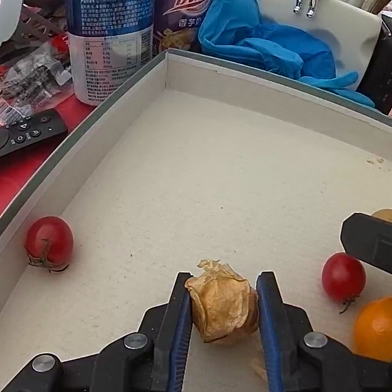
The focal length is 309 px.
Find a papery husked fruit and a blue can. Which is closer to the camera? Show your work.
Papery husked fruit: at (223, 307), depth ≈ 10.2 cm
Blue can: at (110, 28), depth ≈ 16.7 cm
Comparison: 10.2 < 16.7
Closer: papery husked fruit
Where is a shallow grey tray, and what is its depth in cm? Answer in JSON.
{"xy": [42, 184], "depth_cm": 12.6}
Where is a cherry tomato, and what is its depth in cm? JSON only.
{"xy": [343, 275], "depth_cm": 13.0}
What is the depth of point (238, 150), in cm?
20.1
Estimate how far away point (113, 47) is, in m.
0.18
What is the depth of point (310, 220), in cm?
17.3
